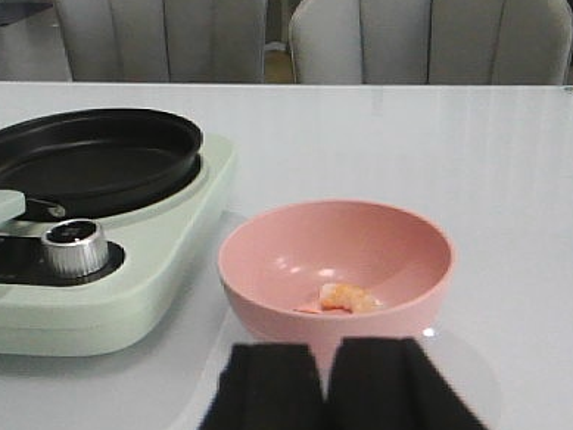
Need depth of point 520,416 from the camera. about 366 millimeters
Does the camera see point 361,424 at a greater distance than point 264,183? no
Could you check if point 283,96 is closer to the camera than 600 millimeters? no
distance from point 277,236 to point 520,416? about 171 millimeters
